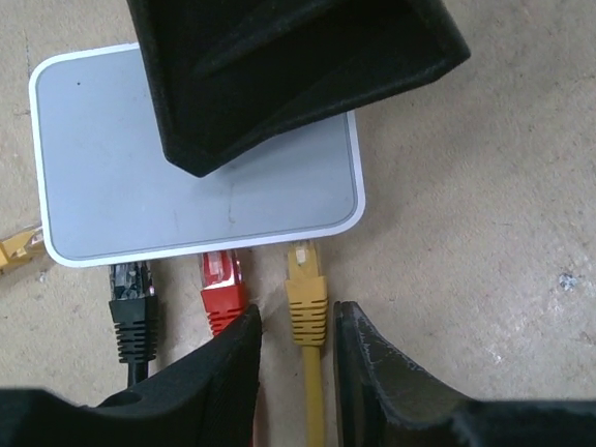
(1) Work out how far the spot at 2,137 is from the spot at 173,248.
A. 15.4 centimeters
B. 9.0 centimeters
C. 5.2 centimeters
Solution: B
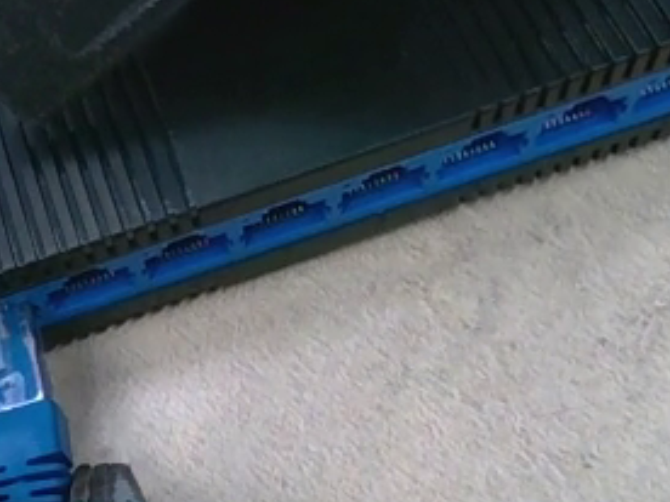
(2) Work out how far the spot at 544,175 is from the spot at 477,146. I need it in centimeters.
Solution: 2.2 centimeters.
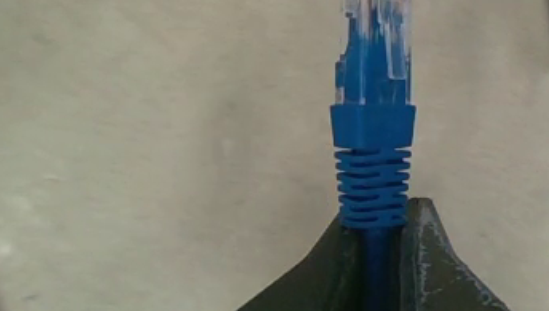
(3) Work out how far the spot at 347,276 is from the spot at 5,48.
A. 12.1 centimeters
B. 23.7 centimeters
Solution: A
